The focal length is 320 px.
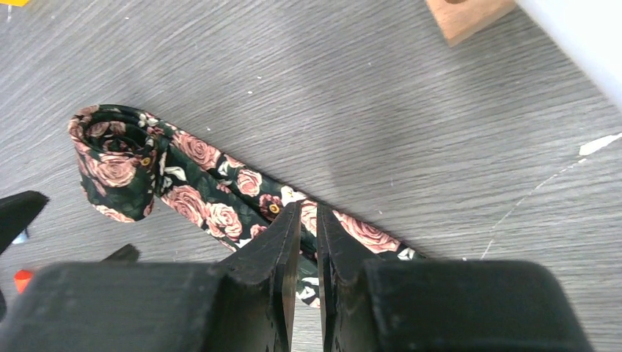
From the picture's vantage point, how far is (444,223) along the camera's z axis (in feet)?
0.576

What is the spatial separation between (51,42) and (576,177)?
387 mm

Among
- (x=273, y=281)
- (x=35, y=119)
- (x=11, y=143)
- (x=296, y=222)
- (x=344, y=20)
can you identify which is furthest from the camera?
(x=11, y=143)

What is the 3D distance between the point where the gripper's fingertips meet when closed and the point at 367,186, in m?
0.054

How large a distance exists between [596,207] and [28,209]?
11.91 inches

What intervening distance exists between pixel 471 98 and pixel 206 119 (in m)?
0.168

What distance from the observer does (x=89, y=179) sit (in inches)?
8.53

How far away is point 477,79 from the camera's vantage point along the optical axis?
0.151 m

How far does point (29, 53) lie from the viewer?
0.286 meters

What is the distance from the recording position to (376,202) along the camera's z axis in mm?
188

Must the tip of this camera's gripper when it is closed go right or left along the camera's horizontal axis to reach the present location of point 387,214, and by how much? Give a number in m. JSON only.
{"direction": "right", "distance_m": 0.047}

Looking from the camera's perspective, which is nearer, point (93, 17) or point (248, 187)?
point (248, 187)

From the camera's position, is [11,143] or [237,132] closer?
[237,132]

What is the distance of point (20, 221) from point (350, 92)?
8.10 inches

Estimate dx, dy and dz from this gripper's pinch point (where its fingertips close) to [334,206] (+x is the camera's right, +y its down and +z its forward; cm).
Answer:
(1.6, 0.2, 5.1)

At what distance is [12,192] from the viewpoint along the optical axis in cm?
37.0

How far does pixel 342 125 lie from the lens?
7.25 inches

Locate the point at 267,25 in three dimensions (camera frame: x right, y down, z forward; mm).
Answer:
(-27, -90, 187)

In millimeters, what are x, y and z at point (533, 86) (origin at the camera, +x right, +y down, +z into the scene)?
(100, -41, 143)

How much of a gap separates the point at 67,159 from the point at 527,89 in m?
0.377

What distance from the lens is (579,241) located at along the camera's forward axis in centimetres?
15.1

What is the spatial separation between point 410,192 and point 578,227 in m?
0.079

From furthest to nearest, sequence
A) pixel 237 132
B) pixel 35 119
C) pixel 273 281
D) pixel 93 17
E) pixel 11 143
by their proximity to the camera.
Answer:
pixel 11 143 > pixel 35 119 > pixel 93 17 > pixel 237 132 > pixel 273 281

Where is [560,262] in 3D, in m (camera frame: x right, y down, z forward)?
(0.124, 0.043, 0.157)

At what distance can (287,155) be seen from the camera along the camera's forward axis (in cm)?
20.5

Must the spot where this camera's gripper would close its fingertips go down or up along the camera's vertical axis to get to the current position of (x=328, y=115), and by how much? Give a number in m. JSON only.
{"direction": "up", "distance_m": 0.053}

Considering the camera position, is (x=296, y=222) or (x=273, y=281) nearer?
(x=273, y=281)
